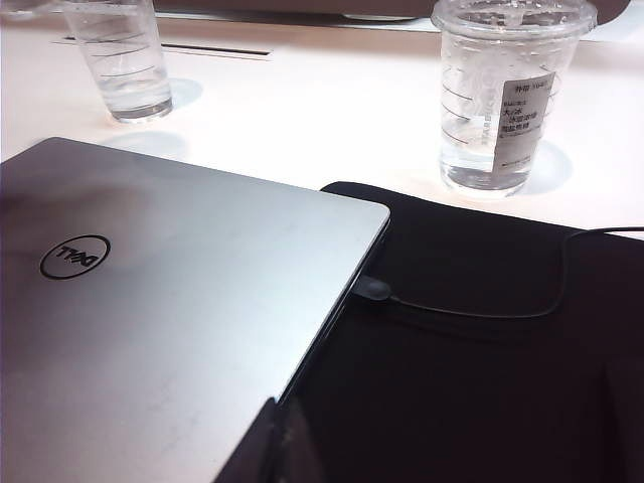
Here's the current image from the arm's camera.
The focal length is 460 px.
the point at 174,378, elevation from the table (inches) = 1
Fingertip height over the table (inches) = 4
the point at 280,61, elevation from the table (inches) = 0
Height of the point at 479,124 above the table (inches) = 2
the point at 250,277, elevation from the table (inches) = 1
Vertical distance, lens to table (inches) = 8
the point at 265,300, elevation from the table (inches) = 1
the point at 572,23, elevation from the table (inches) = 5
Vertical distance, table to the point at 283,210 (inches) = 1
